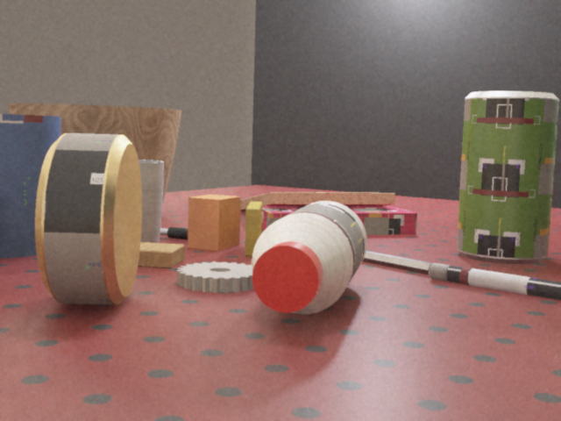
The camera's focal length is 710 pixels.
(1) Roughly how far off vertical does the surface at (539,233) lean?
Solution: ~0 degrees
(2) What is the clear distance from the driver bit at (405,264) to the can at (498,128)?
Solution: ~6.7 centimetres
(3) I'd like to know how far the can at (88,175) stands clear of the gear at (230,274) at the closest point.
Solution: ~2.6 centimetres
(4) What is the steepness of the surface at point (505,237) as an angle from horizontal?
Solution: ~90 degrees
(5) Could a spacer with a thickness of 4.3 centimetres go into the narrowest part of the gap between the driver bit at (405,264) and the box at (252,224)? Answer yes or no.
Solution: yes
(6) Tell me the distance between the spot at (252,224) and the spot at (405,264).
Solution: ~11.1 centimetres
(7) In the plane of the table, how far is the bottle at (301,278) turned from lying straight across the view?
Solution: ~77 degrees
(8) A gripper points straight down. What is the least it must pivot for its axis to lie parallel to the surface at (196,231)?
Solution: ~0 degrees
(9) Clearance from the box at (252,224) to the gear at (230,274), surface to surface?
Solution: ~6.8 centimetres
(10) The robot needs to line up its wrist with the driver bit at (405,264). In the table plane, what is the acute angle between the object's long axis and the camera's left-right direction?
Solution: ~47 degrees
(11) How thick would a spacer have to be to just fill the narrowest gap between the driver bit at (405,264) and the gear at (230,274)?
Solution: ~9.9 centimetres
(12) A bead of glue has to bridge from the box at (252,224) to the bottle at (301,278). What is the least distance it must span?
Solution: ~7.7 centimetres
